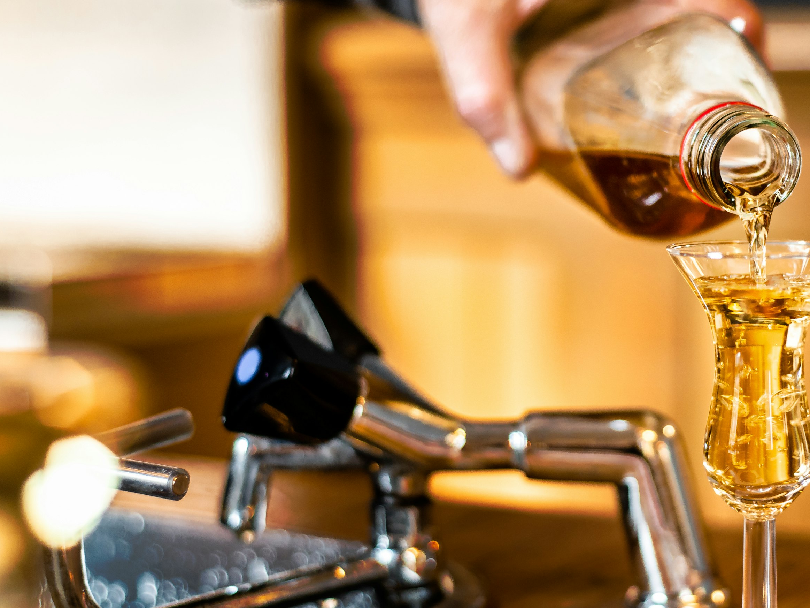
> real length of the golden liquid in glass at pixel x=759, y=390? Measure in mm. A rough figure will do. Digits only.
72
